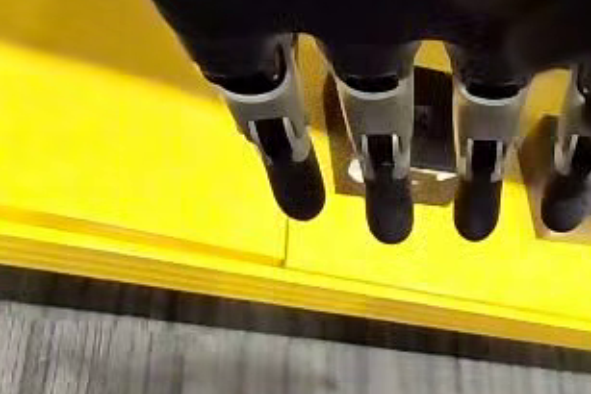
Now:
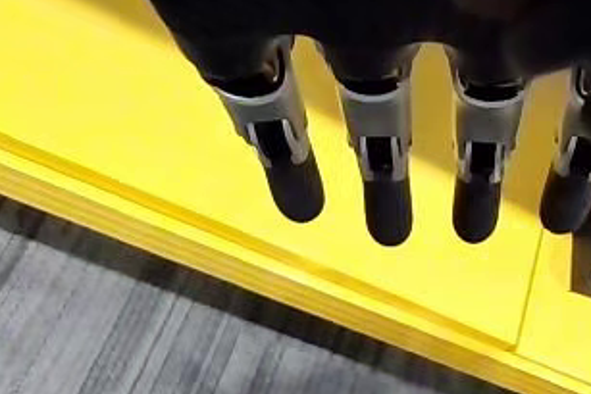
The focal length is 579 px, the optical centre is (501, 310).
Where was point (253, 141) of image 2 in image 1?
on the gripper
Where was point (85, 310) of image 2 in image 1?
out of view
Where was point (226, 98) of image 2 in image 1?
on the gripper
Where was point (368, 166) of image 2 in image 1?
on the gripper
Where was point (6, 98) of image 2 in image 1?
out of view
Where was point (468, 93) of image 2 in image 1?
on the gripper
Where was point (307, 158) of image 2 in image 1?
on the gripper
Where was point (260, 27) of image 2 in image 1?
on the gripper
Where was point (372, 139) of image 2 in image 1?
on the gripper
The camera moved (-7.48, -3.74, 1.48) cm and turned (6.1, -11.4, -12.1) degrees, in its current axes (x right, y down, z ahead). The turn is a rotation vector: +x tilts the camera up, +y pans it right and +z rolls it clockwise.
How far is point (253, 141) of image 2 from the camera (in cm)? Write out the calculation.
Same point in image 1: it moves with the camera, so can't triangulate
Depth by eye ≈ 12.8 cm
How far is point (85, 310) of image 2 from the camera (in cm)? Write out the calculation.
Same point in image 1: out of view, so can't triangulate
Depth by eye ≈ 52.9 cm
